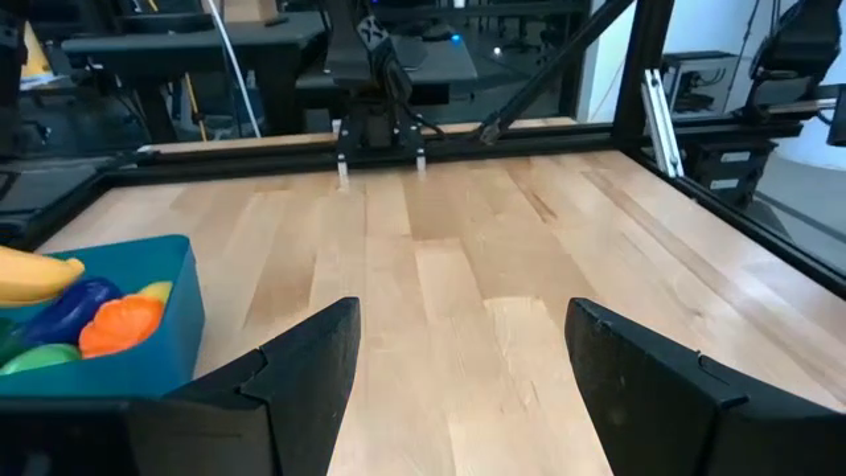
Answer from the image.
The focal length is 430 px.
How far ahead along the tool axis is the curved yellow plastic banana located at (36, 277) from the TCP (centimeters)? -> 13.4 cm
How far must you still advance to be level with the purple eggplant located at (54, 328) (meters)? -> 0.130 m
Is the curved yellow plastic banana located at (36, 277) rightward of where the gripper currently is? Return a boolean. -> false
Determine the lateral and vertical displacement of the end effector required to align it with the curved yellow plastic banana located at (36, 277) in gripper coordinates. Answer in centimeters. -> left by 24.5 cm; down by 5.1 cm
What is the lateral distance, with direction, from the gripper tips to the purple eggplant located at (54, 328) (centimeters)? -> left by 24.0 cm
